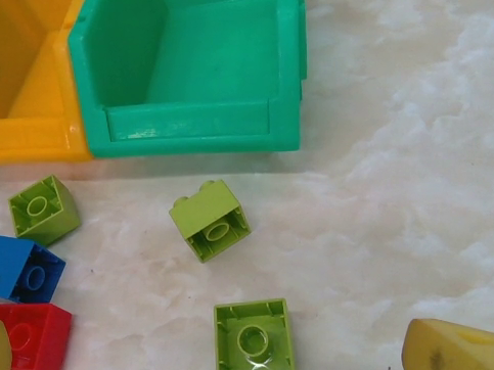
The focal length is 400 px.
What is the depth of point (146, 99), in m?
0.29
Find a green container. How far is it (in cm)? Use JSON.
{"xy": [187, 41], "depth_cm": 31.1}
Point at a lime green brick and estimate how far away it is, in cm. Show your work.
Pixel: (210, 220)
Edge pixels: (182, 236), (238, 201)
Size in pixels = √((238 - 182)² + (236 - 201)²) = 66 px
True size ≈ 3.1 cm
Depth = focal length × true size / size in pixels = 400 × 3.1 / 66 = 18.8 cm
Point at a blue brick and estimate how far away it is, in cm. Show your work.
Pixel: (7, 268)
Edge pixels: (4, 298), (18, 239)
Size in pixels = √((18 - 4)² + (298 - 239)²) = 61 px
True size ≈ 3.1 cm
Depth = focal length × true size / size in pixels = 400 × 3.1 / 61 = 20.3 cm
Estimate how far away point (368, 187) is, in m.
0.21
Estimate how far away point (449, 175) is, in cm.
20.5
